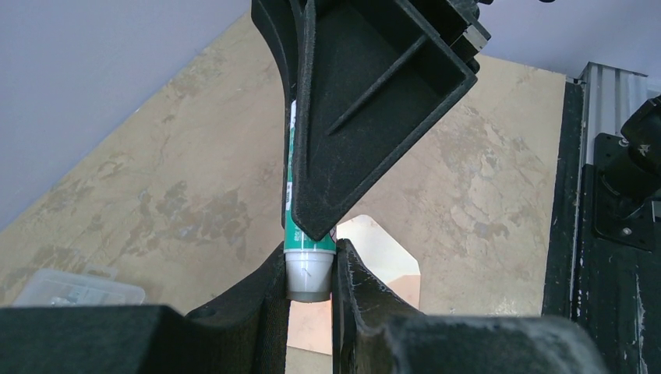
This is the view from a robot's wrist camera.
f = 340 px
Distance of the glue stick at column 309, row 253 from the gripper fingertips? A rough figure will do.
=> about 0.03 m
